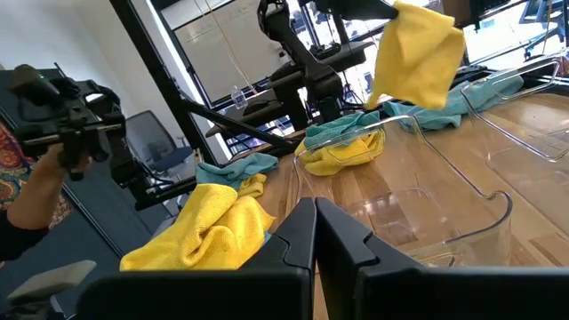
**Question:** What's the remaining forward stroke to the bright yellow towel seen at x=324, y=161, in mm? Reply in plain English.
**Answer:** Along the tool axis, the bright yellow towel seen at x=324, y=161 sits beyond the tool tip by 418 mm.

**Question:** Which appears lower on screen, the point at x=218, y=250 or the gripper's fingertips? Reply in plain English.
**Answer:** In the picture, the point at x=218, y=250 appears lower than the gripper's fingertips.

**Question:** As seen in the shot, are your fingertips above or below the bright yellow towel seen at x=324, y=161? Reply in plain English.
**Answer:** The fingertips appear below the bright yellow towel seen at x=324, y=161 in the shot.

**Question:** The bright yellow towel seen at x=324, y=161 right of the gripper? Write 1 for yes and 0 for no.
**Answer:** 1

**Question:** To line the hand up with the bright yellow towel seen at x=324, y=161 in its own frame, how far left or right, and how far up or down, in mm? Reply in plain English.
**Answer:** Aligning the claw with the bright yellow towel seen at x=324, y=161 in the gripper's frame takes 55 mm right and 136 mm down.

